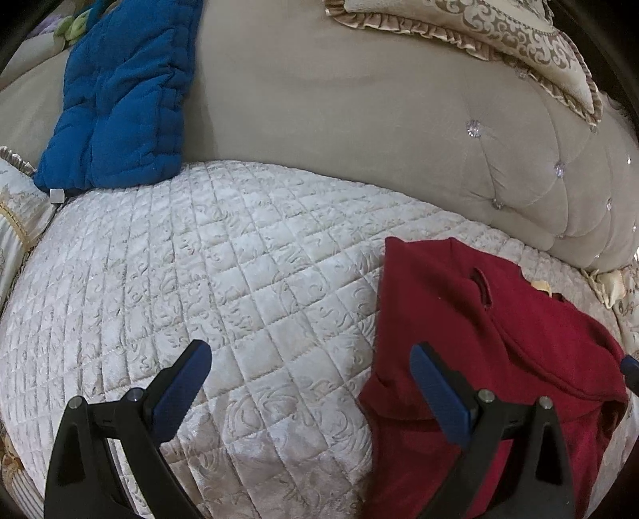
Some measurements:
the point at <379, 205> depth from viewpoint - 30.1 centimetres
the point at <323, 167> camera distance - 35.6 centimetres
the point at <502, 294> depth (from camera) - 19.7 centimetres
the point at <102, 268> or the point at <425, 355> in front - the point at <425, 355>
